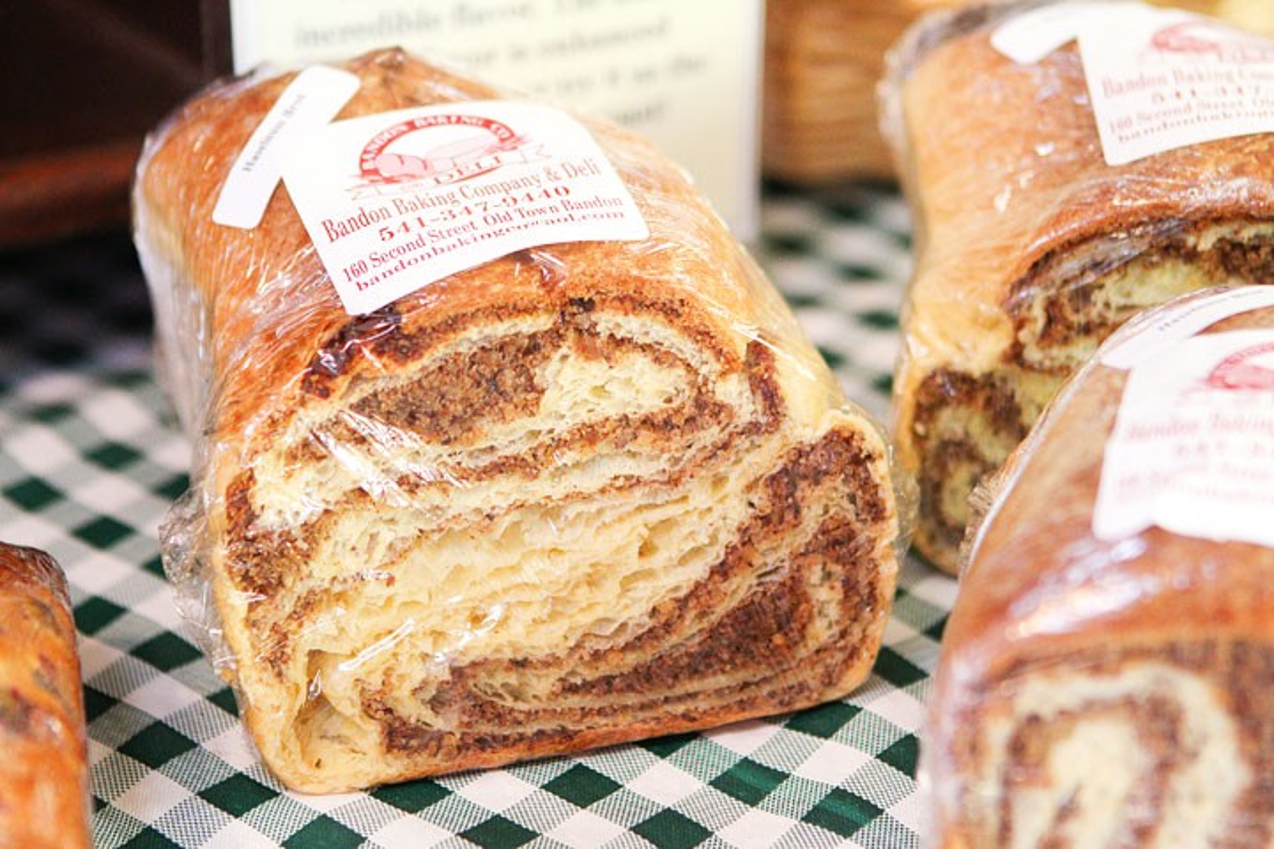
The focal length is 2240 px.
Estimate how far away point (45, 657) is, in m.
0.42
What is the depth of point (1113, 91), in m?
0.51
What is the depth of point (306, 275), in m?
0.45
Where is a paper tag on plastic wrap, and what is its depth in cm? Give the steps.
Pixel: (450, 193)
Edge pixels: (298, 211), (616, 175)
Span in the image = √((616 - 298)² + (211 - 175)²) = 320 px
Physical span ≈ 6.5 cm
Depth = focal length × physical span / span in the image = 2240 × 6.5 / 320 = 45.5 cm
